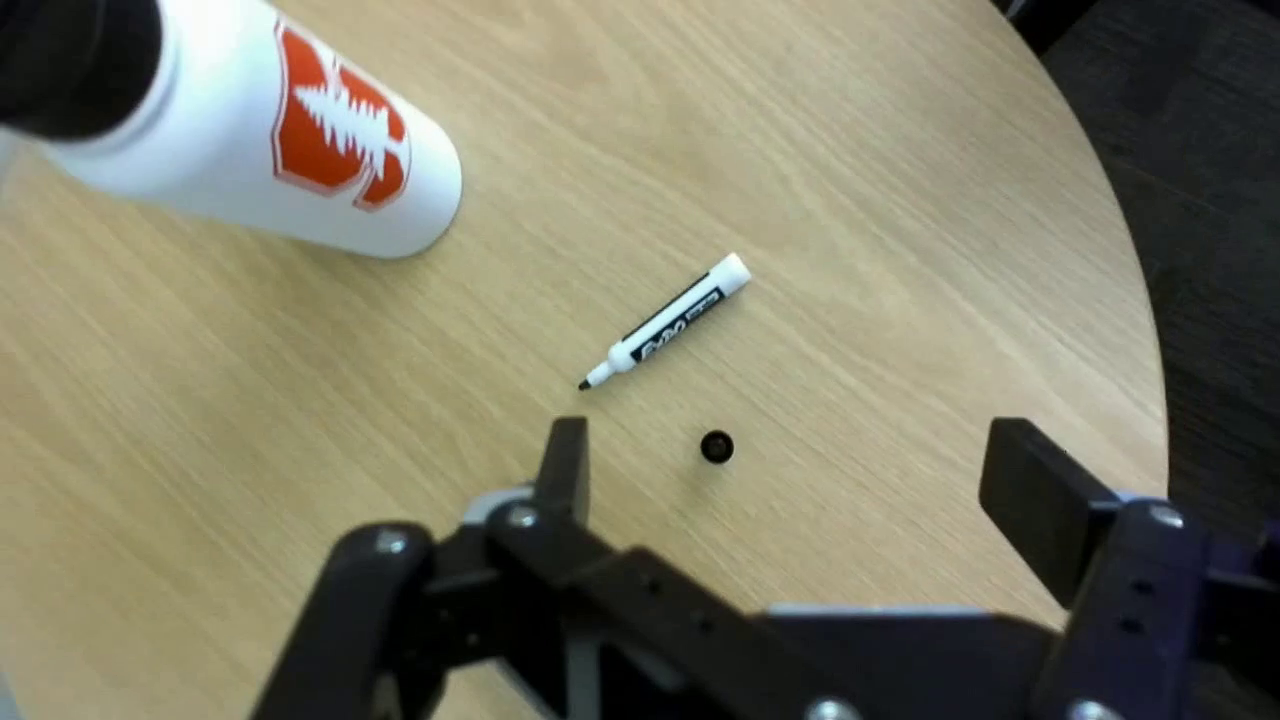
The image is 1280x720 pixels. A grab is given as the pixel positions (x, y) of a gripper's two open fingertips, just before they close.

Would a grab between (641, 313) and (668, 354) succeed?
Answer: Yes

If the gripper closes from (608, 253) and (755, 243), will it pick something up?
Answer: No

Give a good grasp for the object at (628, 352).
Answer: [[640, 305], [680, 355]]

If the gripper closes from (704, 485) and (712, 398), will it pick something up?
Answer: Yes

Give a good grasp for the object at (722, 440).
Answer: [[687, 442], [749, 443]]

